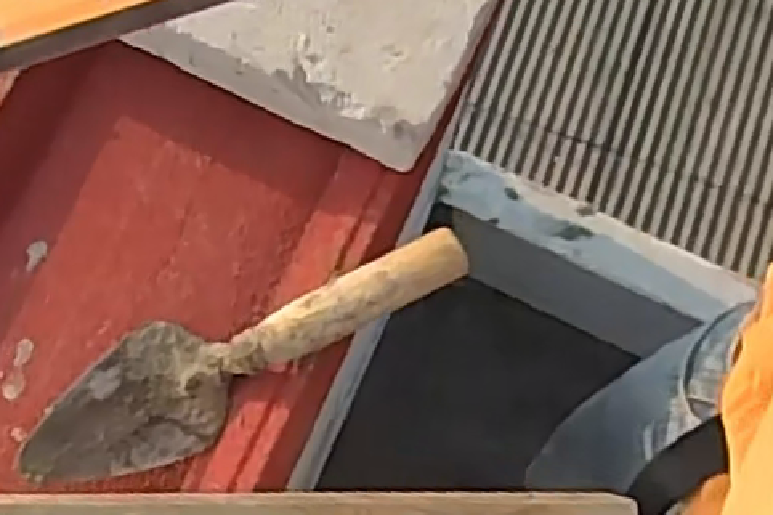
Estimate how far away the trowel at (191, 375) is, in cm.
57.2
